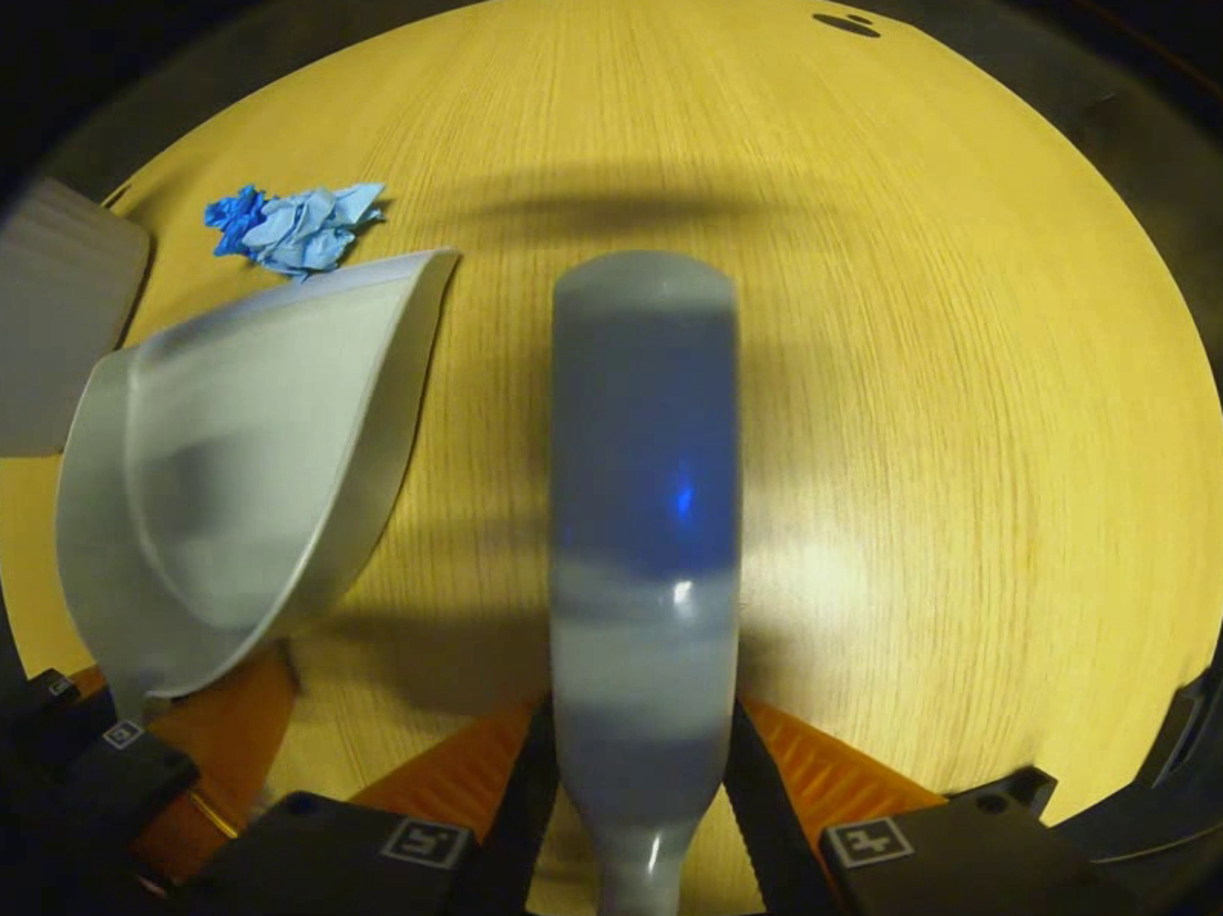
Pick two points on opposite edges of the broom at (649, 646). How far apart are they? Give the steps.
Real size ≈ 4.1 cm
Opposite edges: (550, 646), (737, 646)
Size in pixels = 737 - 550 = 187 px
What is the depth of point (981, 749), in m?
0.132
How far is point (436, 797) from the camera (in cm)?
7.6
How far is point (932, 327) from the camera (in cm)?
12.2
